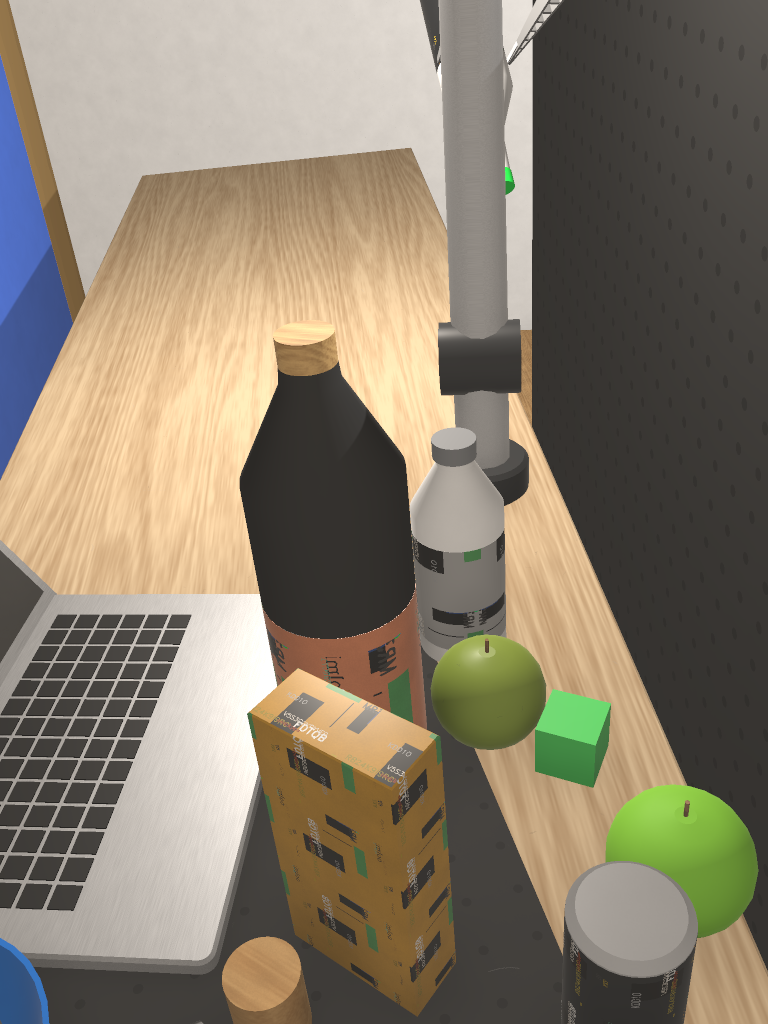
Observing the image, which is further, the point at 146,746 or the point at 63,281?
the point at 63,281

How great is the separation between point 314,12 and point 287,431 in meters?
2.919

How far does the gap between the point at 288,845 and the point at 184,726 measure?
0.201 meters

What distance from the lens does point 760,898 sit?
1.227 meters

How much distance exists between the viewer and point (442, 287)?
4.482ft

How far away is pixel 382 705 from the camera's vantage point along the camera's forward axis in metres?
0.561

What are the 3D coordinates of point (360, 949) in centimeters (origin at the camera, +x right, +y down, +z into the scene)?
(-1.2, 22.6, 51.2)

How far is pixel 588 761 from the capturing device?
2.026 ft

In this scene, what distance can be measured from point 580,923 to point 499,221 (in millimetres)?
572

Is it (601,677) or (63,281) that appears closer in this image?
(601,677)

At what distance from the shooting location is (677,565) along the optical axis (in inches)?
55.38

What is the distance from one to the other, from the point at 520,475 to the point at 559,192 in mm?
1142

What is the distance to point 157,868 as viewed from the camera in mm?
587

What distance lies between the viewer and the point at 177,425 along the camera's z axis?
108.8cm

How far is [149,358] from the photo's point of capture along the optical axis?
1.245 metres

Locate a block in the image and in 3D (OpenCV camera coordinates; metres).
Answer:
(572,737), at (0.117, 0.140, 0.614)

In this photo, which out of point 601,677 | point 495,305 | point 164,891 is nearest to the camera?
point 164,891

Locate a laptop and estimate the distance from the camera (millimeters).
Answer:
(125, 771), 651 millimeters

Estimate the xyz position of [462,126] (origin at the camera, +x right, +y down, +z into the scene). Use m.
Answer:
(0.062, -0.302, 0.779)
